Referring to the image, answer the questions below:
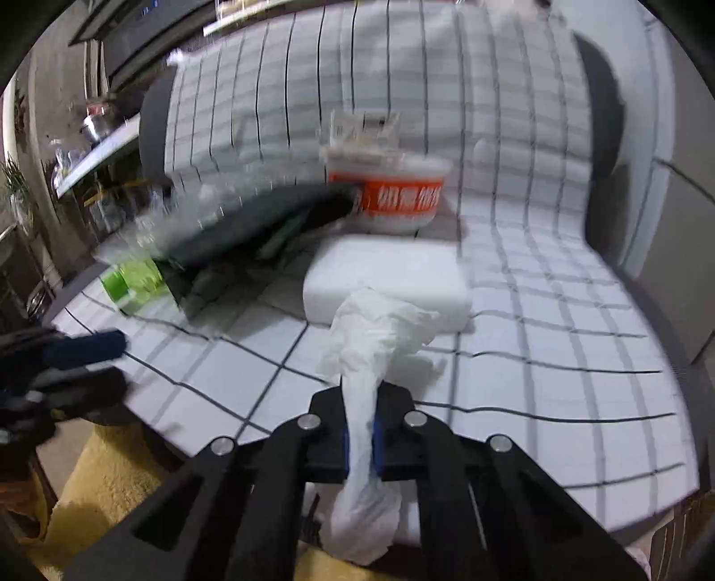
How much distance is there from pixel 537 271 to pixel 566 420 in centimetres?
16.0

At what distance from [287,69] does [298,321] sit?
0.353 m

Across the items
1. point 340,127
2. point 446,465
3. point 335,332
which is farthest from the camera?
point 340,127

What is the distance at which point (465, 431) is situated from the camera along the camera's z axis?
0.114 metres

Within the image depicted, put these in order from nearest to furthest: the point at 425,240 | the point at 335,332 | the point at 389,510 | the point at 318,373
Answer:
the point at 389,510 < the point at 335,332 < the point at 318,373 < the point at 425,240

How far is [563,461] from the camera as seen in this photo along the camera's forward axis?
0.089m

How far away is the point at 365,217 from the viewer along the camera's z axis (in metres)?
0.256

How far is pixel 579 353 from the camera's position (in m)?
0.140

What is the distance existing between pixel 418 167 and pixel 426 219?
0.064 m

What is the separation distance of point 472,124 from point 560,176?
13.2 cm

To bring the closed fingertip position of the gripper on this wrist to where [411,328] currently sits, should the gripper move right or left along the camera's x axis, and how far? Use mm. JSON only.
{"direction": "right", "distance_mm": 23}

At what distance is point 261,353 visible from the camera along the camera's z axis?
0.154 metres

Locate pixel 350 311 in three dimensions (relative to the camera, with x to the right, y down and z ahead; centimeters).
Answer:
(-0.3, 0.5, 12.6)

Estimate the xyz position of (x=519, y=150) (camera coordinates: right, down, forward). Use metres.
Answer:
(0.203, -0.189, 0.263)

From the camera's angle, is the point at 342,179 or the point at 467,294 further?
the point at 342,179

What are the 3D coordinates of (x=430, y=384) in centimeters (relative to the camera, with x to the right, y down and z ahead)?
(3.9, 4.4, 13.8)

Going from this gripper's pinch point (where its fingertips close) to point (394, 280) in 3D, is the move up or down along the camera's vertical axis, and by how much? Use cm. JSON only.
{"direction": "up", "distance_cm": 4.9}

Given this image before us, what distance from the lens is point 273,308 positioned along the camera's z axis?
184 mm

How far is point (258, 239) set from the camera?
15.2 centimetres

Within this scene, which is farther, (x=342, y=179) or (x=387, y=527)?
(x=342, y=179)

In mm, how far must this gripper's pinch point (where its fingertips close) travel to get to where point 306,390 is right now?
31

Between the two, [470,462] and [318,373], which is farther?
[318,373]

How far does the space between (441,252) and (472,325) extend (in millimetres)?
55

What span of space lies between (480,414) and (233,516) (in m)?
0.117

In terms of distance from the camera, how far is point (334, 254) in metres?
0.186

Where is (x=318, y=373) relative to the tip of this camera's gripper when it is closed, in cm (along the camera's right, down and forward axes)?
(-2.2, 0.3, 1.8)

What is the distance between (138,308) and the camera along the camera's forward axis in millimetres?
214
